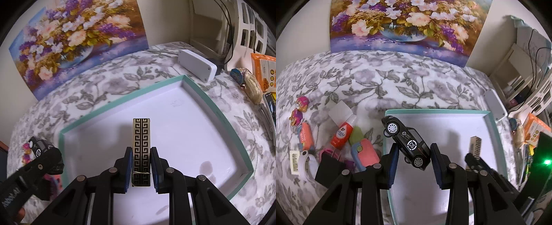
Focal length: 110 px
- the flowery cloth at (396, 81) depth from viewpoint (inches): 10.2
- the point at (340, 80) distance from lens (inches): 8.4
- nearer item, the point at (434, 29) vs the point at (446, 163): point at (446, 163)
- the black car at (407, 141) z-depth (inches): 4.0
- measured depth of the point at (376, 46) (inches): 12.1
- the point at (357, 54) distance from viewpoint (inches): 11.4
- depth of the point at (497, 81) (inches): 19.5
